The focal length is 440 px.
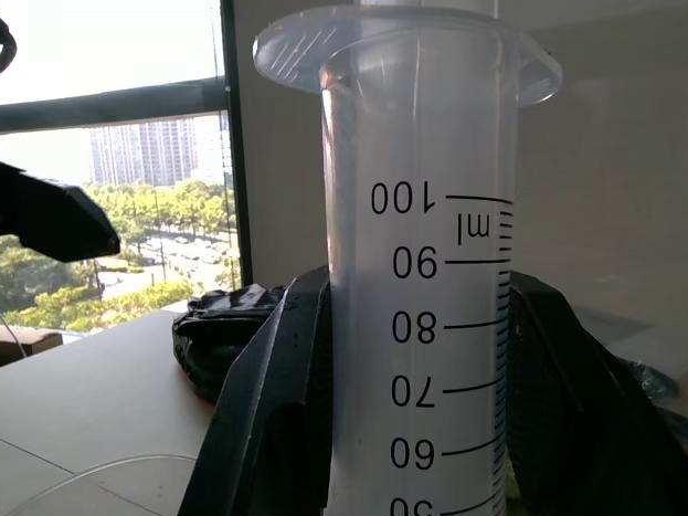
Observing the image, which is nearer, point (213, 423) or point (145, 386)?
point (213, 423)

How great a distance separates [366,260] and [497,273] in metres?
0.022

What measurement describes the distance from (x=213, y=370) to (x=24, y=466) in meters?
0.172

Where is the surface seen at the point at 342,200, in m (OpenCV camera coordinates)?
(0.000, -0.010, 0.074)

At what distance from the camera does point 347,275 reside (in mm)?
75

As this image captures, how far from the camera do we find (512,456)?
0.075 metres

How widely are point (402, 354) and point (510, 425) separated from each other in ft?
0.079

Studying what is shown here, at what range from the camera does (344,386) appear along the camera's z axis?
0.254 ft

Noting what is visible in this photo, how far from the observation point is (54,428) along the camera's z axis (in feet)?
1.417

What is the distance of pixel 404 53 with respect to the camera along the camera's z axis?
69 mm

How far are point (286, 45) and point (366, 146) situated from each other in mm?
24

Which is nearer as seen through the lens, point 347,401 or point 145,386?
point 347,401

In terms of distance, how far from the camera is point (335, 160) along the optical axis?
2.97 inches

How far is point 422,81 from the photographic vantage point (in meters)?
0.069

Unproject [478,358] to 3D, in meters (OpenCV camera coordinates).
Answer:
(0.022, 0.017, 0.072)

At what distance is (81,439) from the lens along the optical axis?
41.0cm

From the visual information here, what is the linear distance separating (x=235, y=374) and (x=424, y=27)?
61 mm

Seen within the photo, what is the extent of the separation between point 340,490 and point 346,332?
0.099 ft

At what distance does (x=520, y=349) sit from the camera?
0.238 ft

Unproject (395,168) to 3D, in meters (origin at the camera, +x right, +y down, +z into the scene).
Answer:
(0.008, -0.014, 0.070)

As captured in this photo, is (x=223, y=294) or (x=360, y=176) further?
(x=223, y=294)
